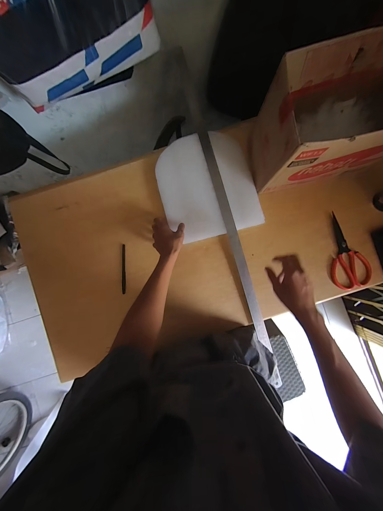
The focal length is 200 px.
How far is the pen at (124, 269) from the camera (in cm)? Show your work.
Opposite edges: (124, 244), (123, 294)
Physical span parallel to the image plane ≈ 15.4 cm
Span in the image = √((124 - 123)² + (294 - 244)²) = 50 px
Distance from the camera = focal length × physical span / span in the image = 200 × 15.4 / 50 = 61.6 cm
